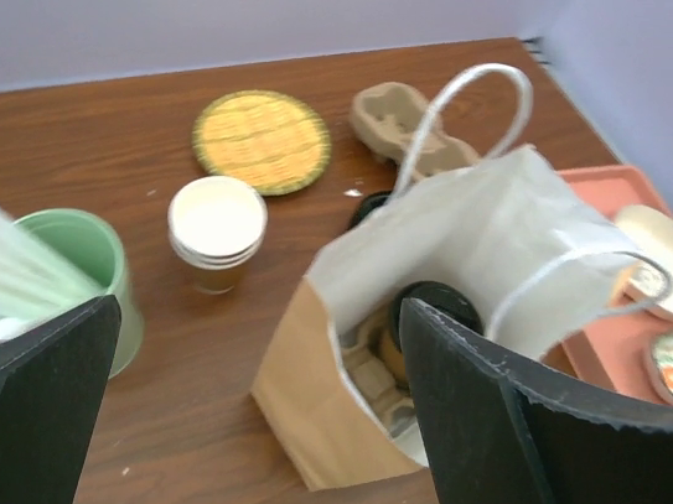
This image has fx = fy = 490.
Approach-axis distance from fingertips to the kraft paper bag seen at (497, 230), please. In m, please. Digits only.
0.181
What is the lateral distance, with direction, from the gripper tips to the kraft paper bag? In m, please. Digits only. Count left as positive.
-0.185
